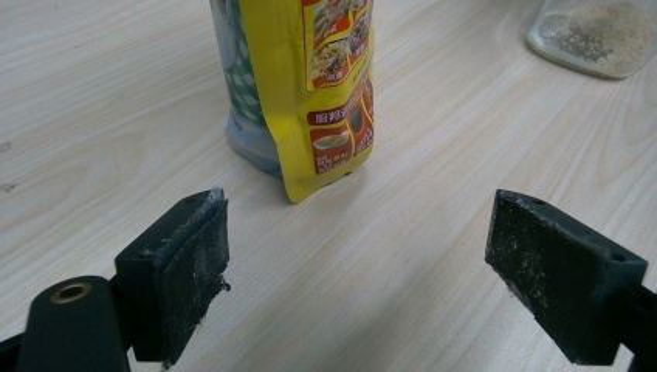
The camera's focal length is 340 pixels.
Question: What distance is the container at [595, 36] from the camera at?
[a] 153 millimeters
[b] 333 millimeters
[c] 103 millimeters
[d] 226 millimeters
Answer: [d]

Question: Tell me how far into the scene the point at [564, 285] sits, measured from the camera.
[a] 143 millimeters
[b] 72 millimeters
Answer: [b]

Question: Check if the point at [572, 245] is closer to camera than the point at [383, 134].
[a] No
[b] Yes
Answer: [b]

